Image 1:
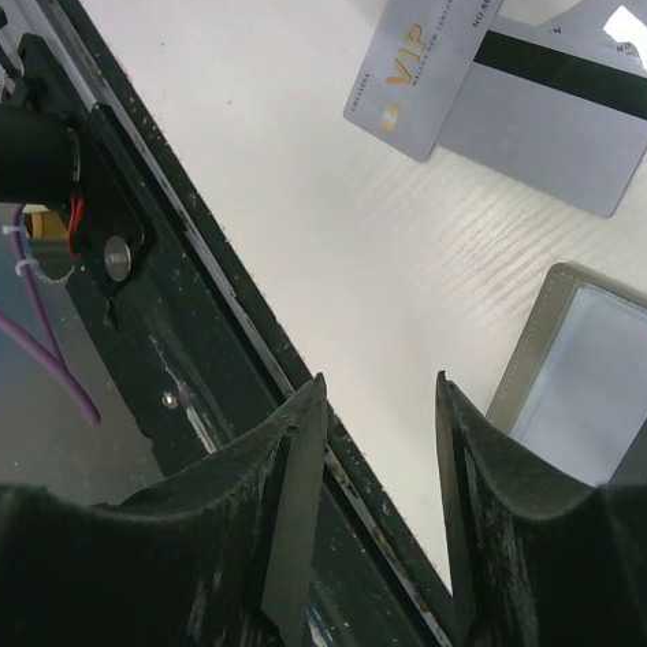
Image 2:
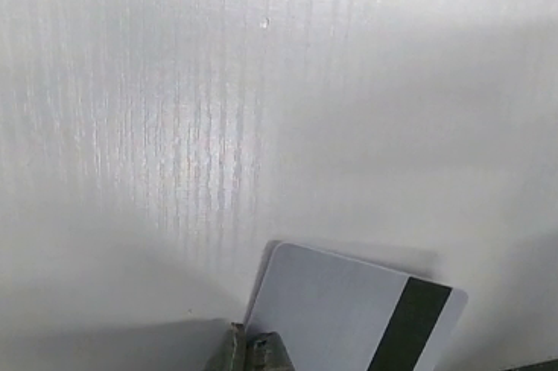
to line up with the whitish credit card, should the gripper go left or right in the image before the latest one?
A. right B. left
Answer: A. right
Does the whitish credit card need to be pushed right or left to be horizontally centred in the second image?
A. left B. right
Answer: A. left
